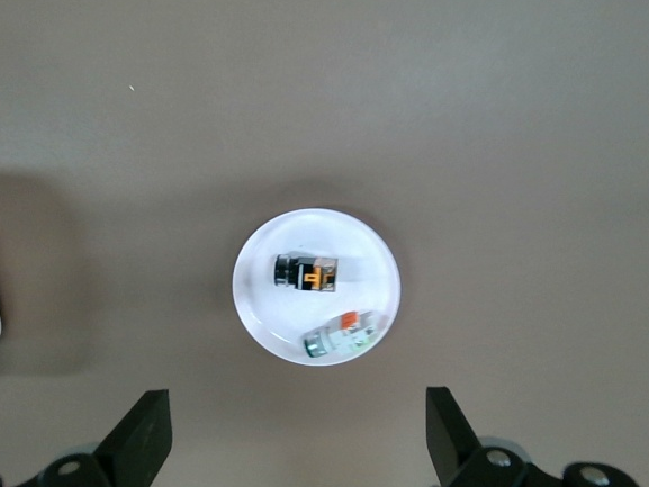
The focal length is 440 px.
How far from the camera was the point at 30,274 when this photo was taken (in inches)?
20.40

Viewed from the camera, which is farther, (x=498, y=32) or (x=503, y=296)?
(x=503, y=296)

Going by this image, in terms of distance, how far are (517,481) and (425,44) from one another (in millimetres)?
419

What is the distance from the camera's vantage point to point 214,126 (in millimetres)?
461

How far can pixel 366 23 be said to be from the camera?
0.425 metres

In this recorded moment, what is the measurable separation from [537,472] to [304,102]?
405 millimetres

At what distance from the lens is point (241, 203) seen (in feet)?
1.580

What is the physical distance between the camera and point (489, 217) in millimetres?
467

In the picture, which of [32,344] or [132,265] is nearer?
[132,265]

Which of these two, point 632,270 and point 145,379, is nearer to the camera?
point 632,270

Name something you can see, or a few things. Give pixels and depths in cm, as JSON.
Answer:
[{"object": "plate", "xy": [259, 305], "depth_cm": 50.2}, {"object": "switch", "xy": [307, 273], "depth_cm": 45.8}]

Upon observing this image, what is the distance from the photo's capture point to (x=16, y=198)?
495 millimetres

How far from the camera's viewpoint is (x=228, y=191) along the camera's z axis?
0.479 meters

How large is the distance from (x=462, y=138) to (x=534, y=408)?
335mm

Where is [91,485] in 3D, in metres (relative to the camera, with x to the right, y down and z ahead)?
(-0.052, 0.054, 0.097)

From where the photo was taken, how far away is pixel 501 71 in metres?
0.429

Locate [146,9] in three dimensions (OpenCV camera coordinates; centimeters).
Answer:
(-18.0, -23.7, 43.5)

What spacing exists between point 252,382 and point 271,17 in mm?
413
